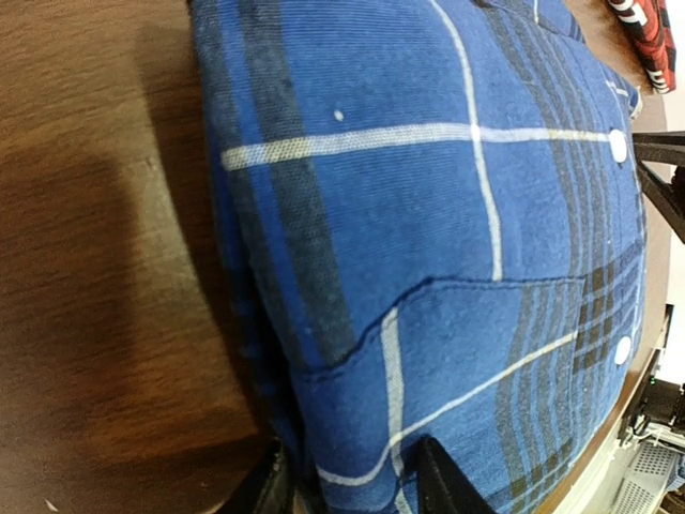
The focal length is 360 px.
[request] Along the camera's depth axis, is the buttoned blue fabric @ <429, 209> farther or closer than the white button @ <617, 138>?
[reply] Closer.
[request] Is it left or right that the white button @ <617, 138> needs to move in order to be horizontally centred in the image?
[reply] Left.
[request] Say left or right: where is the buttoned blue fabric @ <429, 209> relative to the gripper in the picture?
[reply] Right.
